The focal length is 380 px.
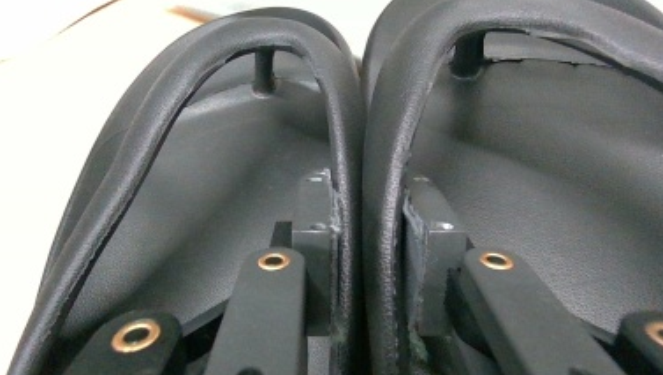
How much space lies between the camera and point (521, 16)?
0.096 meters

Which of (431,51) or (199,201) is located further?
(199,201)

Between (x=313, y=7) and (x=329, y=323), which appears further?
(x=313, y=7)

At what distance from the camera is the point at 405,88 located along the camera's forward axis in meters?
0.094

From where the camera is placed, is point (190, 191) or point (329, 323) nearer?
point (329, 323)

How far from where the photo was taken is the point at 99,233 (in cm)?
11.1

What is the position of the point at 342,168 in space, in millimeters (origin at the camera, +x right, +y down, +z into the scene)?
(3, -5, 97)

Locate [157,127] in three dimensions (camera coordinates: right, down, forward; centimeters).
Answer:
(-5.6, -1.9, 12.2)

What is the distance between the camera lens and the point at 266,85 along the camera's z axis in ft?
0.605

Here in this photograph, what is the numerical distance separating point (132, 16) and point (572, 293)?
36.3 centimetres

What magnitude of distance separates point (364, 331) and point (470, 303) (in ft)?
0.099

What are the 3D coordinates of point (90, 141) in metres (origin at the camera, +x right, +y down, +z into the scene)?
(-0.165, -0.031, 0.260)

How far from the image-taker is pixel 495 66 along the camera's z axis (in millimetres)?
166

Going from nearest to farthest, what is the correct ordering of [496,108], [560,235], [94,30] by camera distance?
[560,235] → [496,108] → [94,30]

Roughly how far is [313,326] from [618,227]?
0.114 meters

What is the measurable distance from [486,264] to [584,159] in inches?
4.18

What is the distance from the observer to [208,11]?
0.291 metres

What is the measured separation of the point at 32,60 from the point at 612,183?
1.395 ft

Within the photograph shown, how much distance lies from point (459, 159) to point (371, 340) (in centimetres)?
8.9

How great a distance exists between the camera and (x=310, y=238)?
77 mm

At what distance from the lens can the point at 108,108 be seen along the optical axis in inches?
10.70

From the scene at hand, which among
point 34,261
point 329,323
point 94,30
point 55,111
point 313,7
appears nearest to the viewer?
point 329,323

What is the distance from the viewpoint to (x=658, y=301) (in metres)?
0.108
